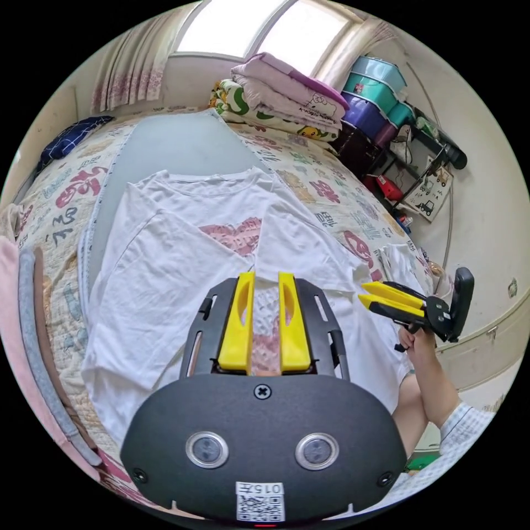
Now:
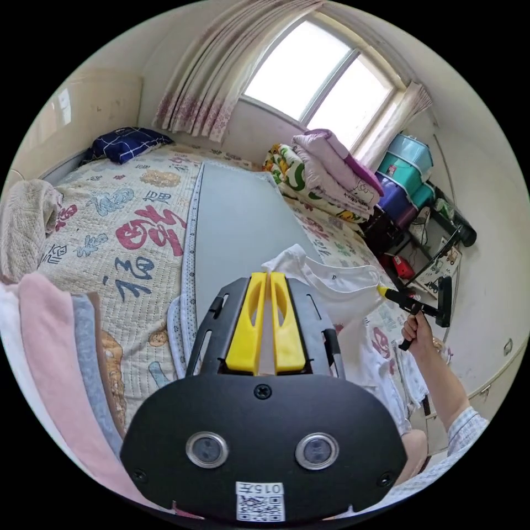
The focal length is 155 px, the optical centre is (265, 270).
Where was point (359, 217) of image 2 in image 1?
[326, 133]
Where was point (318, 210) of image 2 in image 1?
[272, 130]
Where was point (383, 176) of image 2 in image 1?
[352, 95]
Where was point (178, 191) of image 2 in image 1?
[108, 149]
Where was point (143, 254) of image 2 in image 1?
[71, 205]
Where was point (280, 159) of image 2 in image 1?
[221, 92]
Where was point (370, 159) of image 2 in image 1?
[332, 79]
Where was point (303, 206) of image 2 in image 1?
[253, 128]
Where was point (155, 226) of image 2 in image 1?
[84, 182]
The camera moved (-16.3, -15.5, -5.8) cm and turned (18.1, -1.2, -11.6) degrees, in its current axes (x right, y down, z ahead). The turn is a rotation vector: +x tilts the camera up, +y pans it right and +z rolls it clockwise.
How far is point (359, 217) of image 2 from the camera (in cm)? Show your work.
Same point in image 1: (326, 133)
Lens distortion: too large to triangulate
Estimated depth ≈ 116.1 cm
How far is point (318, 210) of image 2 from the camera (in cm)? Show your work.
Same point in image 1: (272, 130)
Lens distortion: too large to triangulate
Estimated depth ≈ 103.0 cm
